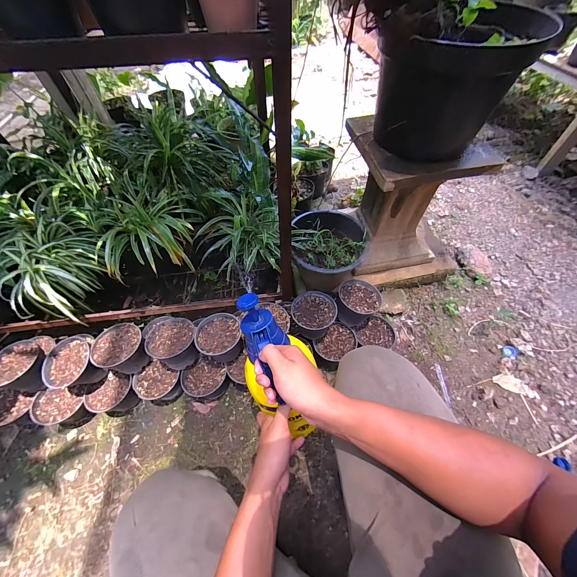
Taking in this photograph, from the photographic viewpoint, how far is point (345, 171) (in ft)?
5.00

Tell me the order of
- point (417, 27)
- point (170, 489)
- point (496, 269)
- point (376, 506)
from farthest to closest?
point (496, 269), point (417, 27), point (170, 489), point (376, 506)

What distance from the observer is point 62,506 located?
0.64m

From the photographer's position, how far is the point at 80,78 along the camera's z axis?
0.81 m

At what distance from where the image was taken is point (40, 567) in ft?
1.89

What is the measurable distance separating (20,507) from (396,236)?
51.00 inches

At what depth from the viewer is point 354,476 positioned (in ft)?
1.17

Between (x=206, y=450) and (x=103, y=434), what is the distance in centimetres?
30.4

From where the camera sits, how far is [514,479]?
26.5cm

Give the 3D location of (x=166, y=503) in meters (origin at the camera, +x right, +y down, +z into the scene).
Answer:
(-0.175, 0.307, 0.370)

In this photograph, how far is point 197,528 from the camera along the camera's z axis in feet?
1.17

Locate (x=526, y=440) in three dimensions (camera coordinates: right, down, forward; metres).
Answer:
(0.657, 0.419, 0.714)

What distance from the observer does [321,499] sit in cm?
61.6

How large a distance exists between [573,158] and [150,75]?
2.35m

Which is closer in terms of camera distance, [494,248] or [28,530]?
[28,530]

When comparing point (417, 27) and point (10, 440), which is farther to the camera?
point (10, 440)

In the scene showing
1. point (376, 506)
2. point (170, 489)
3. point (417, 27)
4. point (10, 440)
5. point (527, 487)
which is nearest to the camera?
point (527, 487)

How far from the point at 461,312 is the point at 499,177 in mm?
1056

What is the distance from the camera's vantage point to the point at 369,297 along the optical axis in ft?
2.50

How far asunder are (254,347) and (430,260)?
32.50 inches

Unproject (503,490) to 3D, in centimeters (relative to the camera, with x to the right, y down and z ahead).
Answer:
(21.7, 20.3, 26.1)

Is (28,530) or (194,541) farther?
(28,530)

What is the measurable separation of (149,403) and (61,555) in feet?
1.10
